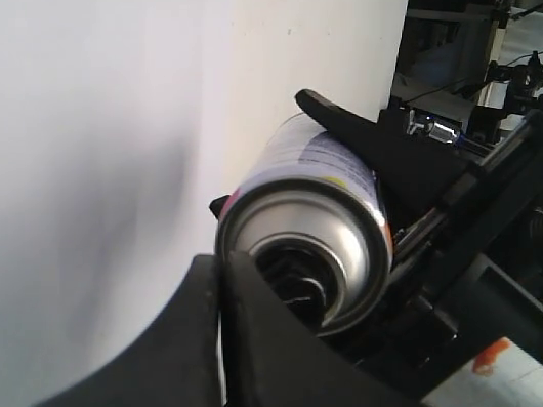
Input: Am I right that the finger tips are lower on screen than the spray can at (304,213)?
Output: Yes
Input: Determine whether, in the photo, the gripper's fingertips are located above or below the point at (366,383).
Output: Above
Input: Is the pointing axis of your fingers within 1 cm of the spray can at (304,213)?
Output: No
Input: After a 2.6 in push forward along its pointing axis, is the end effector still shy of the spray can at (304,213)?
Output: No
